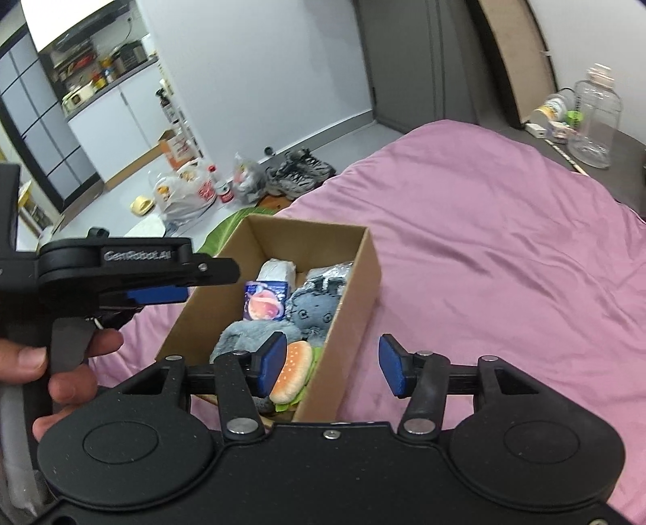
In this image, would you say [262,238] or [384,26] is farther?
[384,26]

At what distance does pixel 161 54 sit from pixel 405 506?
1372 millimetres

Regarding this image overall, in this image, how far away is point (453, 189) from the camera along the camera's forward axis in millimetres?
422

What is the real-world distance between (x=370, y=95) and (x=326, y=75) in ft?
1.039

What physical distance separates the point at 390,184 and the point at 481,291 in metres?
0.230

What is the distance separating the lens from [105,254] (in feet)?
0.364

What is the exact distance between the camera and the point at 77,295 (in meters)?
0.119

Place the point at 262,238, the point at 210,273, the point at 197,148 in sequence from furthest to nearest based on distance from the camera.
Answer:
the point at 197,148 → the point at 262,238 → the point at 210,273

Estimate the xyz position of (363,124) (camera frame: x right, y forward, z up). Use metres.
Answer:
(0.181, 1.572, 0.803)

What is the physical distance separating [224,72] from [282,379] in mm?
1290

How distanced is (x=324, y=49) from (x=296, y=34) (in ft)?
0.569

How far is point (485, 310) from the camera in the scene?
11.81 inches

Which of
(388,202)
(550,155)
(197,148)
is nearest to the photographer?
(388,202)

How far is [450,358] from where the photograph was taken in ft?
0.914

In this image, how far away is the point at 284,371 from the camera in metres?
0.221

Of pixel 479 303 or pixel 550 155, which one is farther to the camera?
pixel 550 155

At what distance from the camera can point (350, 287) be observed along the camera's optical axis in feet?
0.834

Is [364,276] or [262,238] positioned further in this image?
[262,238]

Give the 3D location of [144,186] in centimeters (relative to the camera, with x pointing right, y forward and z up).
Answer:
(-130.9, 175.9, 56.1)

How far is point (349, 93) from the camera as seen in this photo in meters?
1.417

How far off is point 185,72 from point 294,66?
0.503 metres

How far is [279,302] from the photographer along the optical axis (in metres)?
0.329

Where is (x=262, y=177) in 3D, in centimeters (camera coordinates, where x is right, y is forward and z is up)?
(-30.2, 125.4, 39.2)
